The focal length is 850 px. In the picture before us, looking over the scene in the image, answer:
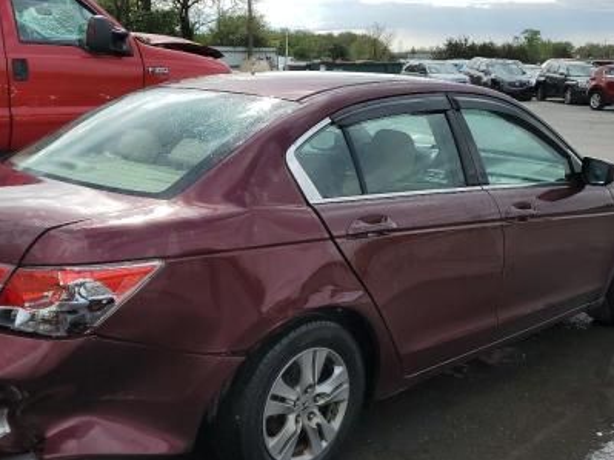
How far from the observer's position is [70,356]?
8.32 ft

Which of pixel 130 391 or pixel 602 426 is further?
pixel 602 426

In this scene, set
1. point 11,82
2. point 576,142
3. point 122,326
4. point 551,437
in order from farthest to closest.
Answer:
point 576,142
point 11,82
point 551,437
point 122,326

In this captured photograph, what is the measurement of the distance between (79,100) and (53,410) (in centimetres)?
515

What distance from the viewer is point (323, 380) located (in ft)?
10.7

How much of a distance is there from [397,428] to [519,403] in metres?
0.71

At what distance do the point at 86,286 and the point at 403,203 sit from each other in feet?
4.84

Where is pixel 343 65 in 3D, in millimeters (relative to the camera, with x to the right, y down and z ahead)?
(1654, -7427, 39072)

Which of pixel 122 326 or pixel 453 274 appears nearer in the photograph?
pixel 122 326

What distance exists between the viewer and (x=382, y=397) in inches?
141

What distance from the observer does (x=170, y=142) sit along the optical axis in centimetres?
342

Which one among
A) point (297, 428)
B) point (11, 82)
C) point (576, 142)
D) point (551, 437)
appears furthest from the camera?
point (576, 142)

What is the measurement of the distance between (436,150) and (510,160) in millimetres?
629

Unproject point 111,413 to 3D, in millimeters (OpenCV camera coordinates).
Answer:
(-622, 583, 2673)

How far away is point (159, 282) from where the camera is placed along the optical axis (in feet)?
8.78

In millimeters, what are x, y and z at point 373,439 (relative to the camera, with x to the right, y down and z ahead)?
(290, 918, 3722)

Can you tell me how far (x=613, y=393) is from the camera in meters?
4.37

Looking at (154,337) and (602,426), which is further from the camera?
(602,426)

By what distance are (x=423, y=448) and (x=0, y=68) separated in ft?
15.9

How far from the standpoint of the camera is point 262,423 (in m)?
3.00

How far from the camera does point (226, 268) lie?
285cm

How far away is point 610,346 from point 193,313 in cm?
315

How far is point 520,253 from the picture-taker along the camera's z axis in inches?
162
